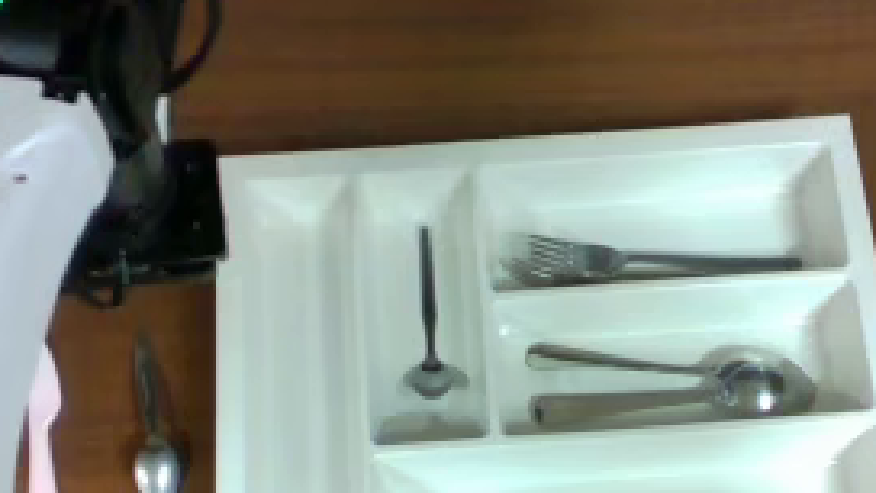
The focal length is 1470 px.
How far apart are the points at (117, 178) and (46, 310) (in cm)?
11.6
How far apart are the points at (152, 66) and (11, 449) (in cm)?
18.0
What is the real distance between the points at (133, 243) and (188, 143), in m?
0.067
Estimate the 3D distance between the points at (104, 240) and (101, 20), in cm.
16.5
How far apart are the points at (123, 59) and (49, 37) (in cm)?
2.9
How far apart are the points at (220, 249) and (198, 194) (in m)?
0.032
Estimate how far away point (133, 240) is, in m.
0.709
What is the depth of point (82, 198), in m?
0.561
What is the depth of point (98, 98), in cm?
55.9
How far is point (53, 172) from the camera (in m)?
0.534
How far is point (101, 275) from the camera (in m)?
0.728
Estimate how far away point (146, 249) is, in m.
0.726
